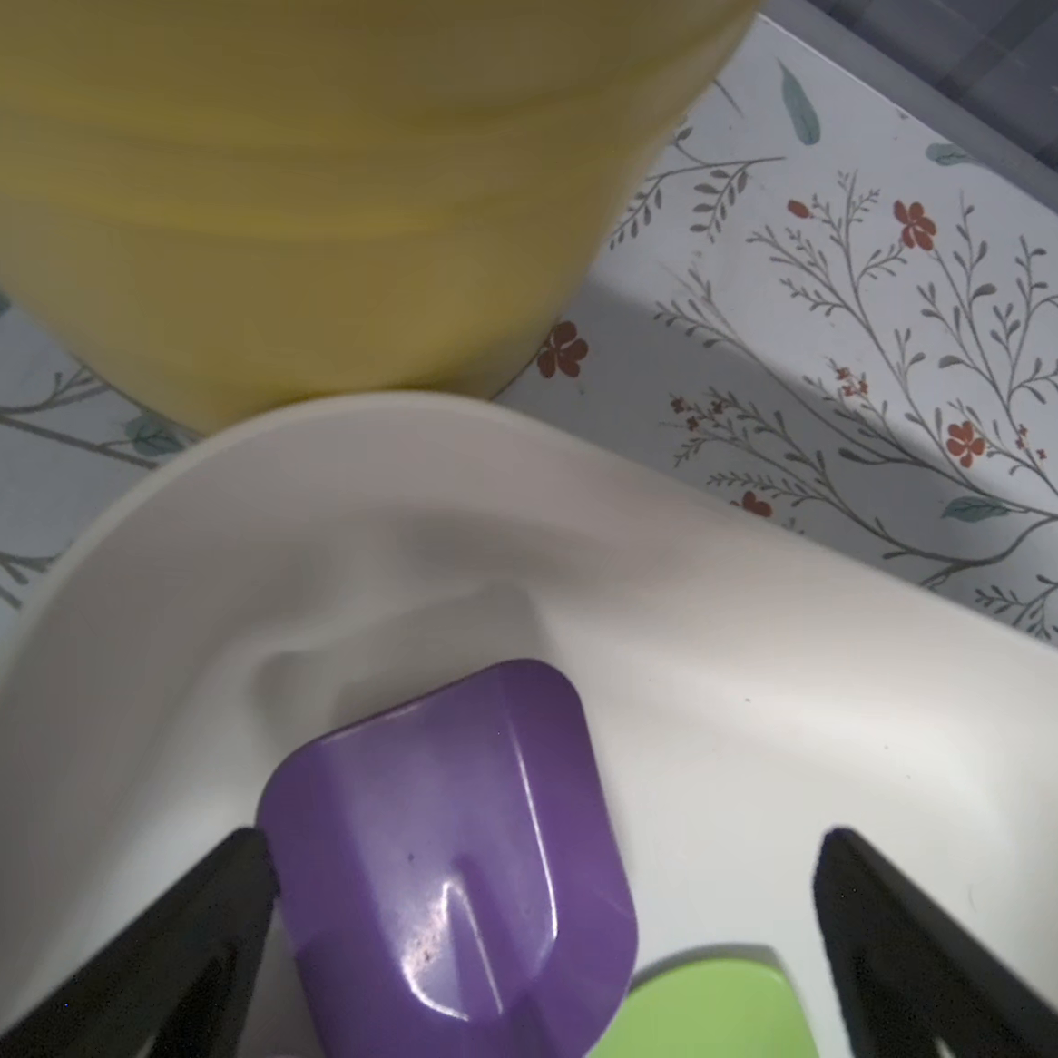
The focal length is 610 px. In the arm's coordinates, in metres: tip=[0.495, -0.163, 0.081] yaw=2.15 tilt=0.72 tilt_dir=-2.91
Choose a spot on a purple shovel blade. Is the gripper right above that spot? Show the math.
Purple shovel blade: at (460, 919)
Where the gripper would land: (484, 793)
Offset right in the picture ≈ -0.004 m
Offset up in the picture ≈ -0.024 m
Picture right, in the arm's axes = (cos(yaw), sin(yaw)) = (cos(2.15), sin(2.15)) = (-0.547, 0.837)
Picture up, in the arm's axes = (-sin(yaw), cos(yaw)) = (-0.837, -0.547)
Move = offset right × picture right + offset up × picture up = -0.004 × (-0.547, 0.837) + (-0.024) × (-0.837, -0.547) = (0.022, 0.010) m
New position = tip + move = (0.495, -0.163) + (0.022, 0.010) = (0.517, -0.153) m
Distance to move = √(0.022² + 0.010²) = 0.024 m
Lined up (within 0.02 m)? 0.024 ≥ 0.02, so no
